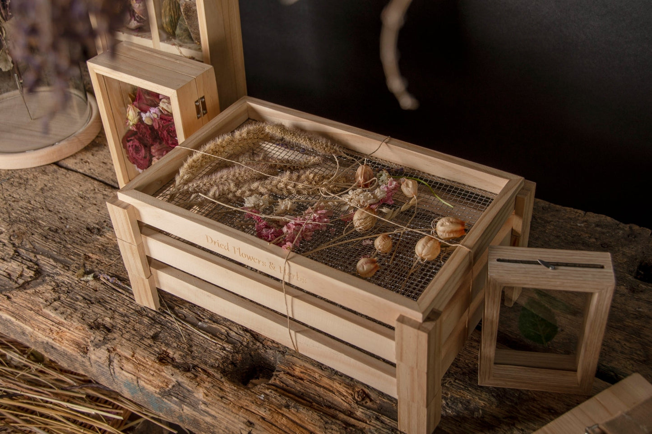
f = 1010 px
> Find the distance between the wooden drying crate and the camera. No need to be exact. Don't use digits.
eighty-six centimetres
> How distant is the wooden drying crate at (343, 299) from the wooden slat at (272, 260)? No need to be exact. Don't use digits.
seven centimetres
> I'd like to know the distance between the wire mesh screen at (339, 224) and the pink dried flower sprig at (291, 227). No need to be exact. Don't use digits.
six centimetres
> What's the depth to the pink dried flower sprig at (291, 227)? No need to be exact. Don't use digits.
ninety-two centimetres
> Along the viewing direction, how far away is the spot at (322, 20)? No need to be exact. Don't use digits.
one hundred twenty-nine centimetres
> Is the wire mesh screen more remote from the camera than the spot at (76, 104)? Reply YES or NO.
NO
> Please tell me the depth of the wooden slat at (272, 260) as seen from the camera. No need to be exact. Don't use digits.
eighty-eight centimetres
